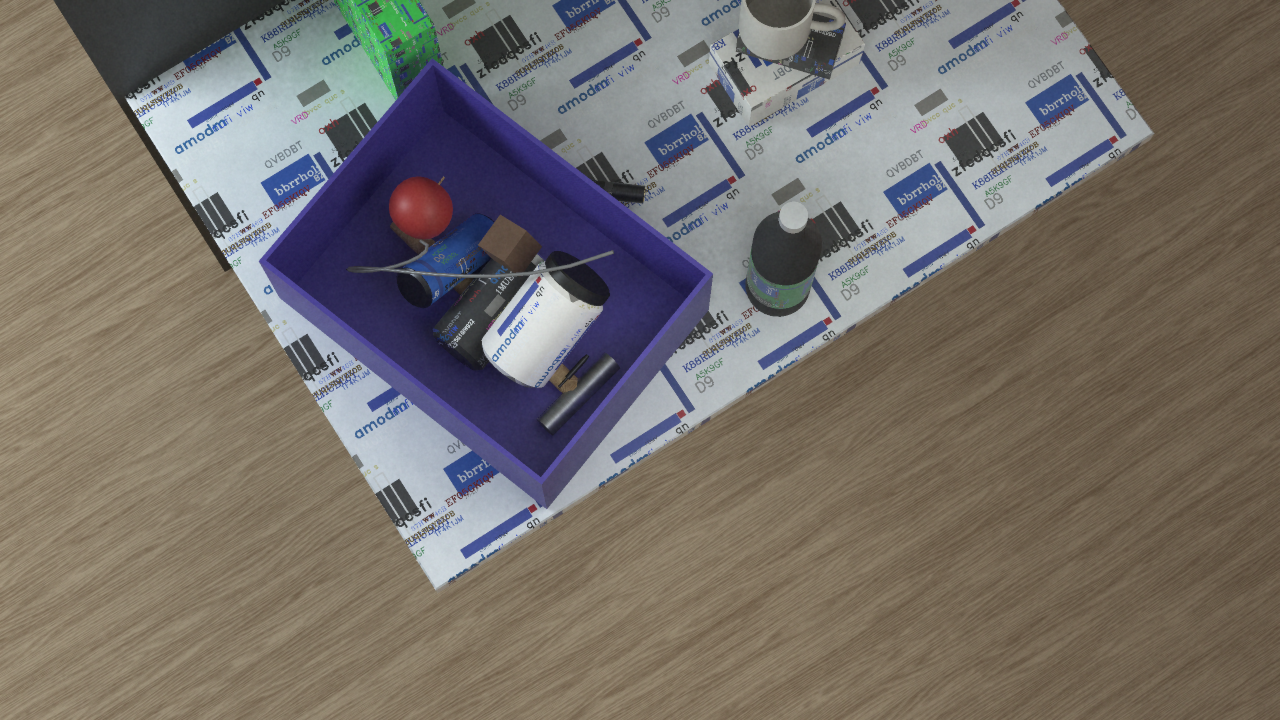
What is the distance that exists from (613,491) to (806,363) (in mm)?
346

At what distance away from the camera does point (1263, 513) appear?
3.732 m

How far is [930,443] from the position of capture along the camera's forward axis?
3.753 metres

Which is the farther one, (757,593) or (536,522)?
(757,593)

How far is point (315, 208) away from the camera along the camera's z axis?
9.259 ft

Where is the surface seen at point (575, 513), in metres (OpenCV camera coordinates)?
(-0.095, 0.225, 3.730)

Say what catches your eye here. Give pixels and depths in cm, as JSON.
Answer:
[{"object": "bottle", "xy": [783, 261], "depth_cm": 275.1}]

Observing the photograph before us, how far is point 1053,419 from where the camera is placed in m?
3.762

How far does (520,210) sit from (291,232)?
0.991 feet

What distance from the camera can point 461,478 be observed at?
2.913 meters

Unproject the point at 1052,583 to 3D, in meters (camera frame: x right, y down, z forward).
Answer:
(0.602, 0.326, 3.709)

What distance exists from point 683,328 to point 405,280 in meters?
0.319

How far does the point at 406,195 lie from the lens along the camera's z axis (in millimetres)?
2838

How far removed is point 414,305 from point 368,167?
16.6 cm

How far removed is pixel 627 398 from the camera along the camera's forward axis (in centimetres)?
286.6

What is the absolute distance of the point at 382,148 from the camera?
9.482ft

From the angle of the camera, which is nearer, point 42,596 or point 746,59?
point 746,59
